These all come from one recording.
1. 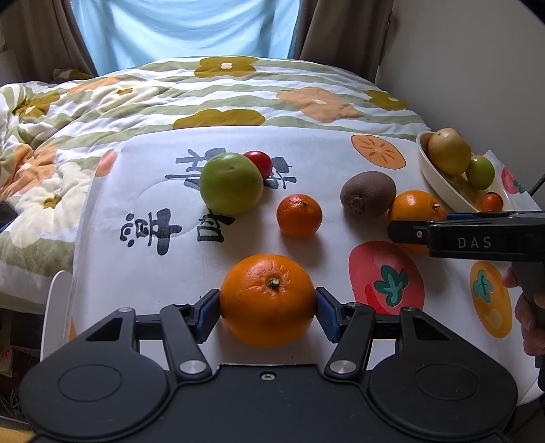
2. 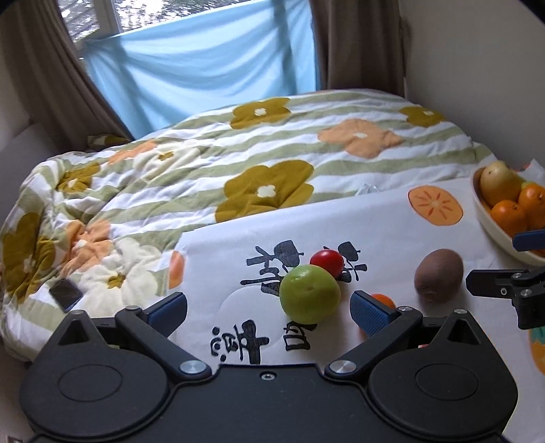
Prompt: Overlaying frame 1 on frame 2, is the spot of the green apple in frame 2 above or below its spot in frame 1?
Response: Below

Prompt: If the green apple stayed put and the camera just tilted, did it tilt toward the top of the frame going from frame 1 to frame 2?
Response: Yes

